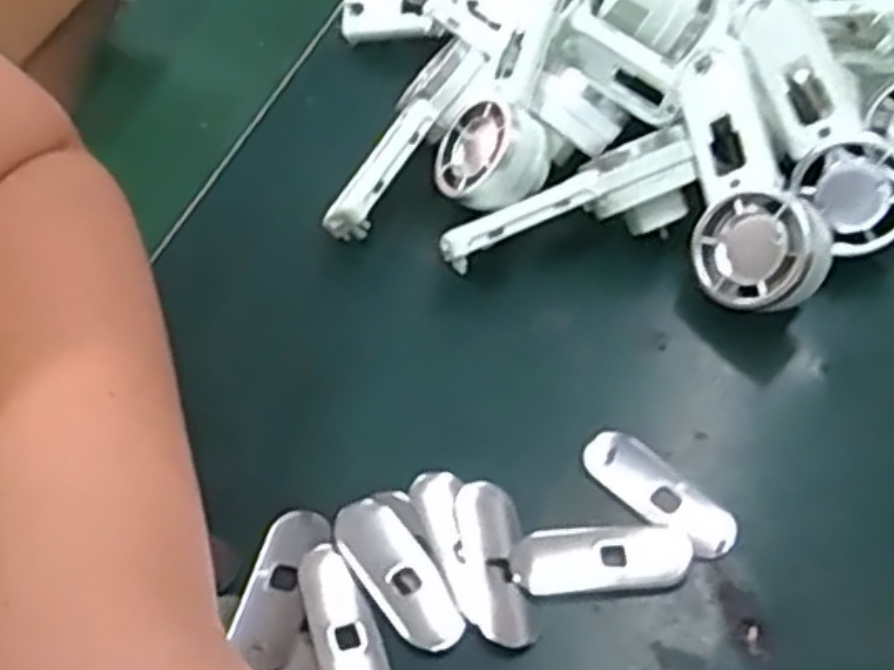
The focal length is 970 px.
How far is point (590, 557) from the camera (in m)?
0.278
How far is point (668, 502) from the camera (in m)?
0.290
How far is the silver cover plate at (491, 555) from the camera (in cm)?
28.2
